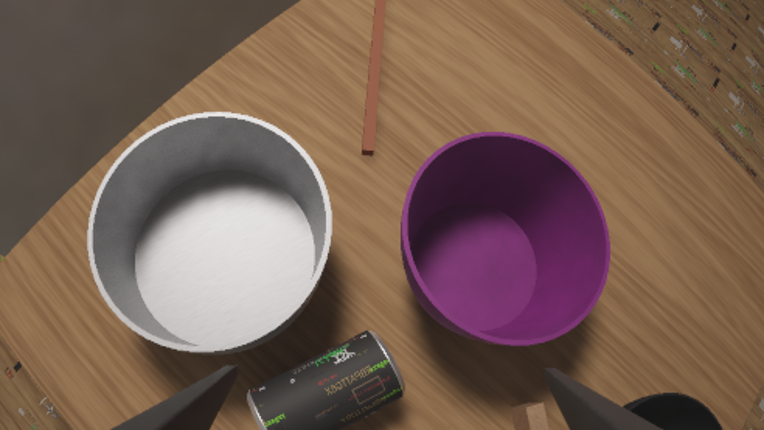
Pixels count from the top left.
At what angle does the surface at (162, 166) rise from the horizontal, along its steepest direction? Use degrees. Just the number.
84
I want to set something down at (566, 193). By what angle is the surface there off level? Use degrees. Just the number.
81
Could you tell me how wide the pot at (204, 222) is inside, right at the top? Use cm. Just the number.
19.4
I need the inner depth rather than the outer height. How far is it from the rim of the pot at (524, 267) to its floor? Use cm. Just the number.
10.4
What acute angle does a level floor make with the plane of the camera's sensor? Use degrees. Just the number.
22
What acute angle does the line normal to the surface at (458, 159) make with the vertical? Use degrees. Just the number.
80
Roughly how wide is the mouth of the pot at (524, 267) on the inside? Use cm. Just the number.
17.8
